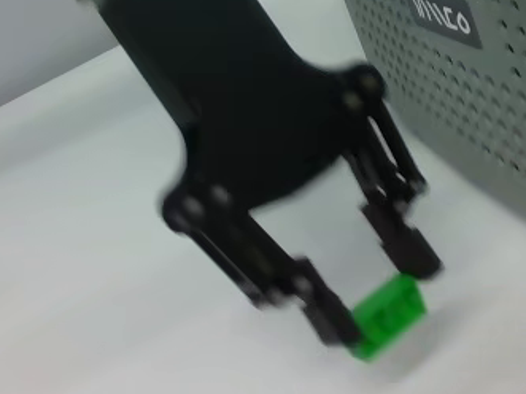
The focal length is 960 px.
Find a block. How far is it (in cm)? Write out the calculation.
Pixel: (386, 315)
Edge pixels: (367, 297), (398, 336)
Size in pixels = sqrt((398 - 367)^2 + (336 - 297)^2) = 50 px
Physical size ≈ 1.9 cm
Depth = focal length * physical size / size in pixels = 960 * 1.9 / 50 = 36.5 cm
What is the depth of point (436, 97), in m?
0.45
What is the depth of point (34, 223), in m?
0.60
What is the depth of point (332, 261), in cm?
45.4
